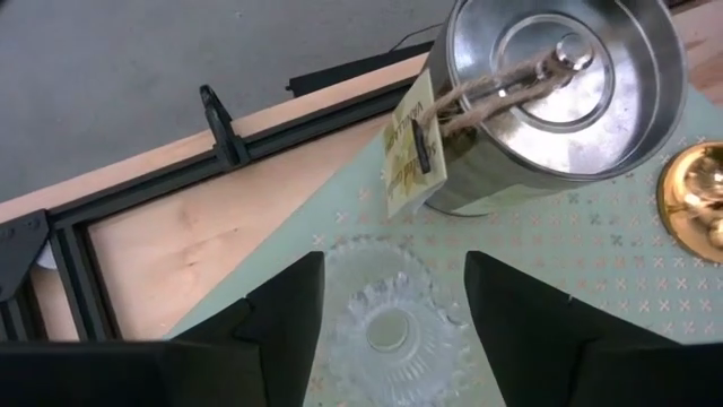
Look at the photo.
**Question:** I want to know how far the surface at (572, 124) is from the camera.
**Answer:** roughly 10.9 cm

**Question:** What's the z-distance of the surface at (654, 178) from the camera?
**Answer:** roughly 21.5 cm

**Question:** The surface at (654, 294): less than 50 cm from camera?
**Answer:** yes

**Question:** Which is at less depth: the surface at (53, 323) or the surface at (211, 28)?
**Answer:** the surface at (53, 323)

